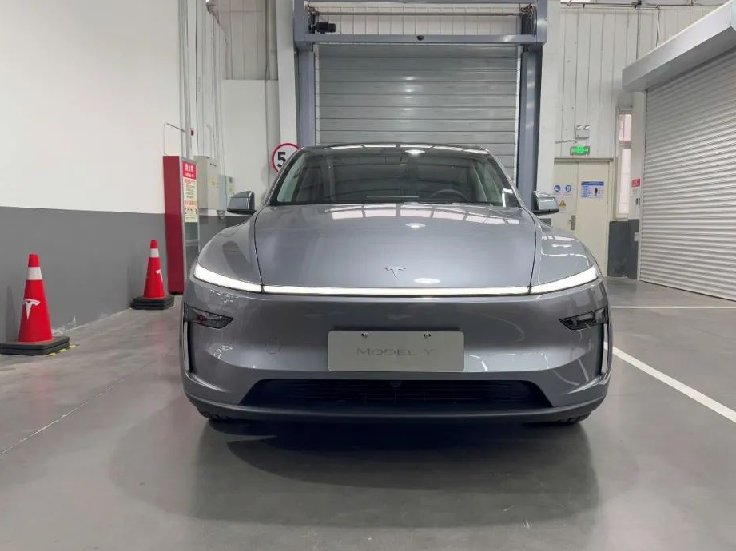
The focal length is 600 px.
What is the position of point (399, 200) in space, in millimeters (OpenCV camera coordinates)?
(149, -350, 2789)

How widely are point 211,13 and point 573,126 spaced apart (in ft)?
21.1

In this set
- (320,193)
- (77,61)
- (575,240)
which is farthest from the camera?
(77,61)

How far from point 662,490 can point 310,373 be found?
1.27m

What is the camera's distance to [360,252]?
6.68 feet

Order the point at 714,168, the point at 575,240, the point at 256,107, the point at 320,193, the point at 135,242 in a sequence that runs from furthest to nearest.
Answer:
the point at 256,107 > the point at 714,168 > the point at 135,242 > the point at 320,193 > the point at 575,240

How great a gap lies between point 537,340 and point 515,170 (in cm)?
847

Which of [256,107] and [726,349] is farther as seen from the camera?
[256,107]

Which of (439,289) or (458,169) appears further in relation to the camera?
(458,169)

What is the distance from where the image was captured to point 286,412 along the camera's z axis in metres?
1.87

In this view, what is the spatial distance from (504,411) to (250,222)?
4.14ft

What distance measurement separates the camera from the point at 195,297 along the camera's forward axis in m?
2.02

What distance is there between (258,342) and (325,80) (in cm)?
875

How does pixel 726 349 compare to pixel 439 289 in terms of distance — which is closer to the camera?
pixel 439 289

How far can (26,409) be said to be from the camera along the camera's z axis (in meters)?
2.90

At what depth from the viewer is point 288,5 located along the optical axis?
9.74 m

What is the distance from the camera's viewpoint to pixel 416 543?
1699 mm

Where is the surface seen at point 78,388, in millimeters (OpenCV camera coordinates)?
(-1565, 612, 3273)

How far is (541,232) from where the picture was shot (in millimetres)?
2275

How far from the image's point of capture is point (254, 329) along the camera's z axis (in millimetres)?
1881

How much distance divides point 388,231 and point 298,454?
92cm

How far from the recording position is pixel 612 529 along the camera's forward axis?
177 cm

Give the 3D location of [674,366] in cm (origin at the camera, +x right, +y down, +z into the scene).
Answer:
(195, 58, 379)
